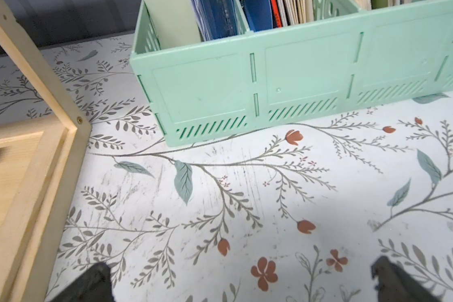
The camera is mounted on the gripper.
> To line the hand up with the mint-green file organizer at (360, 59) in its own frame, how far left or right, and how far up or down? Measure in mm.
It's 92 mm right and 30 mm up in the gripper's frame.
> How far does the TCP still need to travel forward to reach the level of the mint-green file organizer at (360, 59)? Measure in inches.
Around 6.3 in forward.
